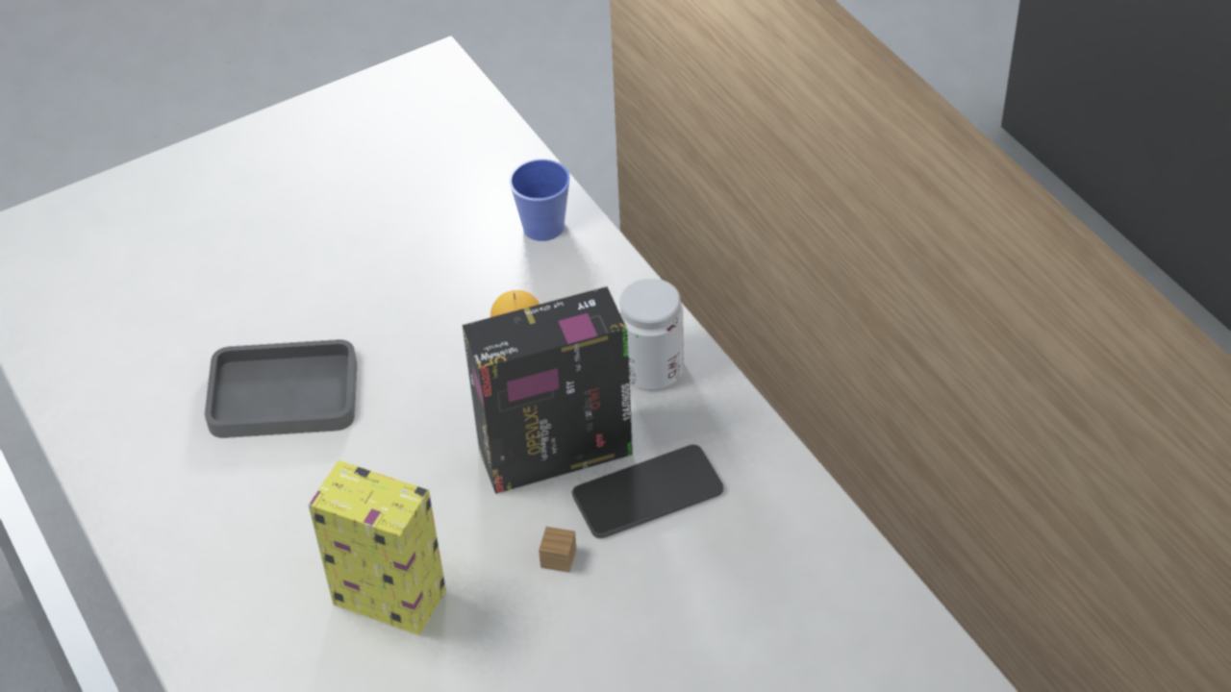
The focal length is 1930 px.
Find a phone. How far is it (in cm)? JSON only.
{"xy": [647, 491], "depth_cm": 204.9}
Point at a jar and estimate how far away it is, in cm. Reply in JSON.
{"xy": [653, 333], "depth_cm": 208.3}
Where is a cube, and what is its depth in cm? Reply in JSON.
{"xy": [557, 549], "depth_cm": 197.4}
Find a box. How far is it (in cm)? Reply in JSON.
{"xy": [378, 546], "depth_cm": 185.2}
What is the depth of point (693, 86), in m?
2.585
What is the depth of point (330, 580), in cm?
193.9
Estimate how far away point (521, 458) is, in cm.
203.5
